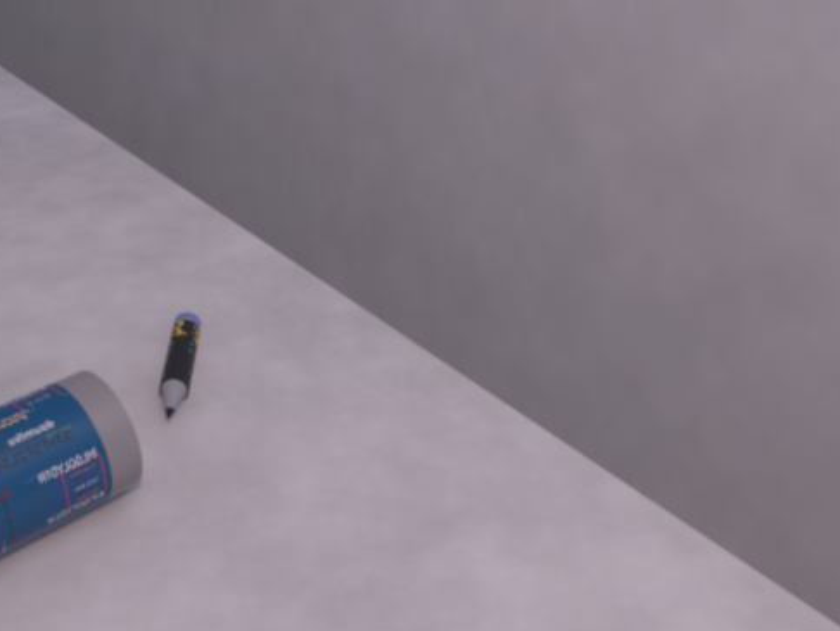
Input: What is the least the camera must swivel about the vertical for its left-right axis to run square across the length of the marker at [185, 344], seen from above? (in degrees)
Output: Around 5°.
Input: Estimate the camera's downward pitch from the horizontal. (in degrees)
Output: Around 30°.
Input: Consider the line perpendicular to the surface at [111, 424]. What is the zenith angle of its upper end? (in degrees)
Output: Around 50°.
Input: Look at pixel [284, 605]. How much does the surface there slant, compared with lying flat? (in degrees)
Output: Around 0°.
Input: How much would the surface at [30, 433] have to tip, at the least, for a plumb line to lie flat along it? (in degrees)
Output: Around 63°.
